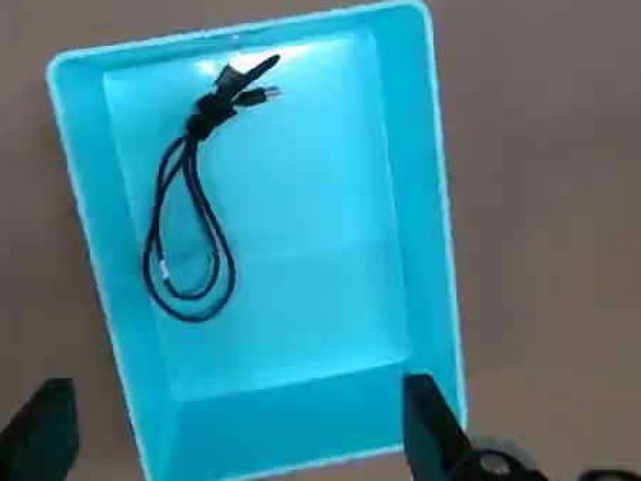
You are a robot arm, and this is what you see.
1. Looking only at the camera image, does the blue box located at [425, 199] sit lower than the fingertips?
no
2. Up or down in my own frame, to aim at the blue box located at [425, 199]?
up
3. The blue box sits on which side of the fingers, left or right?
right
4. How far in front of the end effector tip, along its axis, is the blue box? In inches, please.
10.2 inches
